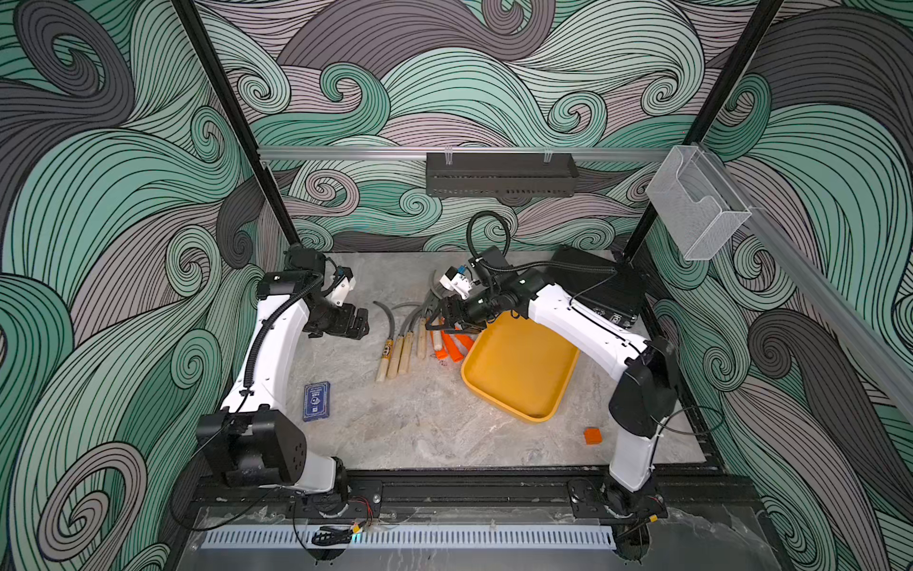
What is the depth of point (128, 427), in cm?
60.9
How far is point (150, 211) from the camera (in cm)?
65.4
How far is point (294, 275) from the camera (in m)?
0.551
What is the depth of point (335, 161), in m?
1.013
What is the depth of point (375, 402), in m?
0.894
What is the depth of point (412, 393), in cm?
90.6
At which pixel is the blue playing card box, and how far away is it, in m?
(317, 395), 0.884 m
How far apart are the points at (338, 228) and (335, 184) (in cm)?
16.9
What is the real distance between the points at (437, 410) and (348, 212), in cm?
69.4
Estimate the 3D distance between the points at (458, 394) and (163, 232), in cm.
74.1
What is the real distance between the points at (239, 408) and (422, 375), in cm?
56.8
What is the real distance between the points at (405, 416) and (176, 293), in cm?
57.6
